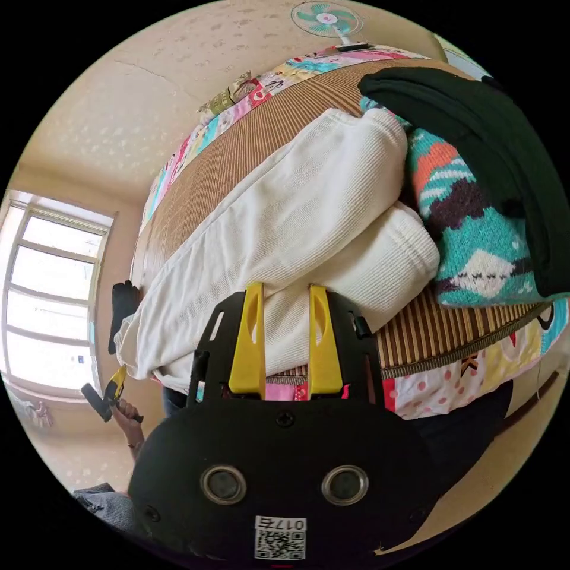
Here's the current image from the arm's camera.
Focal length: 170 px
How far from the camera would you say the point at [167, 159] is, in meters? Roughly 1.049m from the viewpoint.
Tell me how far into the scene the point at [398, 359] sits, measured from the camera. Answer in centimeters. I'd say 13.7cm.
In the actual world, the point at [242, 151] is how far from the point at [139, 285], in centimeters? roughly 88.0cm
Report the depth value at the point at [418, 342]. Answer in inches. Looks like 5.0in.
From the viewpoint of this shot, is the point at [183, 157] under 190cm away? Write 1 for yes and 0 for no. 1
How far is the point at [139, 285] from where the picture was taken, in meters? Around 0.739m.
